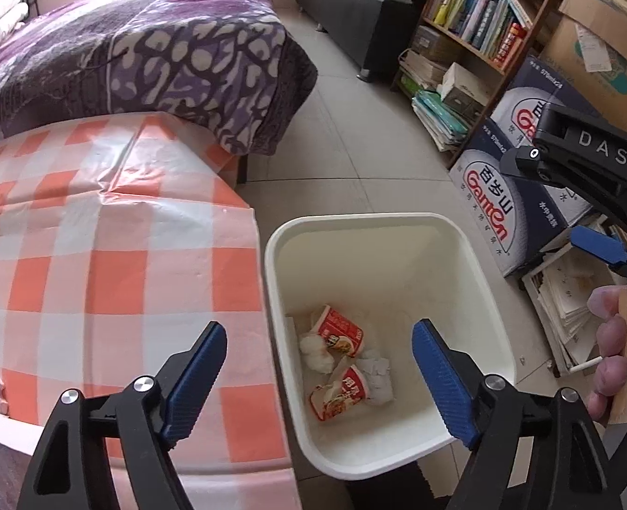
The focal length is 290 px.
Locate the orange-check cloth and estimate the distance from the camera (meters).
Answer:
(93, 269), 0.190 meters

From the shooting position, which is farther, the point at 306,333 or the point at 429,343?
the point at 306,333

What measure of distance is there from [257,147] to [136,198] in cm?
28.2

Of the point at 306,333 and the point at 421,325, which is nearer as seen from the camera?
the point at 421,325

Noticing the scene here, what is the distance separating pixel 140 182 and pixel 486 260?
746 millimetres

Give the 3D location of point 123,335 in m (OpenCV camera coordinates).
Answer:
(-0.143, 0.061, 0.176)

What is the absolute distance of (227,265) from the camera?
0.22 metres

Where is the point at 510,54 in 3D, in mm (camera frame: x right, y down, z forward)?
(500, -512, 464)

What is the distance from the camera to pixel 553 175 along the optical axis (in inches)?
3.59

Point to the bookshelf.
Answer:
[484, 13]

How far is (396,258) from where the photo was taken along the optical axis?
337mm

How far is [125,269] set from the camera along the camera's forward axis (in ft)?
0.65

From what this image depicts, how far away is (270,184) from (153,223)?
425 millimetres

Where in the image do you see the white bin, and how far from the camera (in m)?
[391,456], 0.175 m

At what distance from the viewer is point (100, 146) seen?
0.26 m

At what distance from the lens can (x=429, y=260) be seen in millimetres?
335

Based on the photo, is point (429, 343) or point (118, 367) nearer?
point (429, 343)

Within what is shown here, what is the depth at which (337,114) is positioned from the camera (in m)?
0.83

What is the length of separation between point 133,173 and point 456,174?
0.81 meters

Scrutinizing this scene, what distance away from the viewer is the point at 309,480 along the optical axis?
1.192 feet
